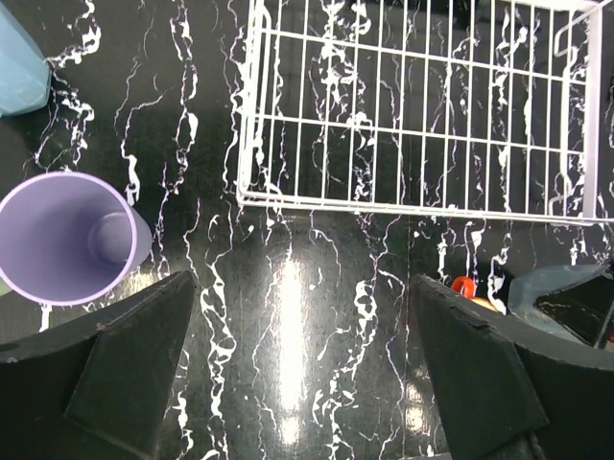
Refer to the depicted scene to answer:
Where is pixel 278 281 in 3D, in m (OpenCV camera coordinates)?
(-0.032, 0.051, 0.398)

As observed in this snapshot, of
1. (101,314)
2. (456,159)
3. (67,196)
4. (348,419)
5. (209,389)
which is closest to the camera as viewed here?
(101,314)

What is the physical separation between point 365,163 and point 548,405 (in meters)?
0.37

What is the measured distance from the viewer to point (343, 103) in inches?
16.50

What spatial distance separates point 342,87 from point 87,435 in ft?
1.34

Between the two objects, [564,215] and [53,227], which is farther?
[564,215]

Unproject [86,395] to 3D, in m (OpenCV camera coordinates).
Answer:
(-0.046, 0.034, 0.077)

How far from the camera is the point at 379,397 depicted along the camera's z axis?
1.369ft

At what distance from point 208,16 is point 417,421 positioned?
50.2cm

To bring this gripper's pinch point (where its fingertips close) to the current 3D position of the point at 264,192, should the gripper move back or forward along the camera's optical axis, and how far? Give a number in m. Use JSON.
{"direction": "forward", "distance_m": 0.237}

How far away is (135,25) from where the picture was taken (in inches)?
14.77

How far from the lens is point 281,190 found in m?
0.40

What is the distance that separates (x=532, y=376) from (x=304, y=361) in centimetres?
35.0

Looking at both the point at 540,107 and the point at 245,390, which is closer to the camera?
the point at 245,390

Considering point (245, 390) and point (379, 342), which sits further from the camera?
point (379, 342)

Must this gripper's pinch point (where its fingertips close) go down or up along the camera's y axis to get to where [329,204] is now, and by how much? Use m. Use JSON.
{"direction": "up", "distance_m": 0.051}

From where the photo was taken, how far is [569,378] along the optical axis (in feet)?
0.20

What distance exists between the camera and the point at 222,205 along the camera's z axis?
388 millimetres

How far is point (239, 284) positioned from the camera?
0.39m

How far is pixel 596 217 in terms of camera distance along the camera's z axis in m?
0.48

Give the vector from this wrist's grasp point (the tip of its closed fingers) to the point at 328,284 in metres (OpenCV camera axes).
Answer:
(0.024, 0.036, 0.260)

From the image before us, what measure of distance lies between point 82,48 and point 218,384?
362 millimetres

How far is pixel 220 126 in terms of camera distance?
0.39 meters

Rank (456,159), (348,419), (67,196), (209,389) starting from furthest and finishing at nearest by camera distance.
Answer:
(456,159)
(348,419)
(209,389)
(67,196)

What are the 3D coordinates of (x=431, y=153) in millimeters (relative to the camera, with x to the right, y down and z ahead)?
(145, -94, 440)

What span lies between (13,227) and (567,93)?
0.61m

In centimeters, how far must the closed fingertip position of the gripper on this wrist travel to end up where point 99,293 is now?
16.6
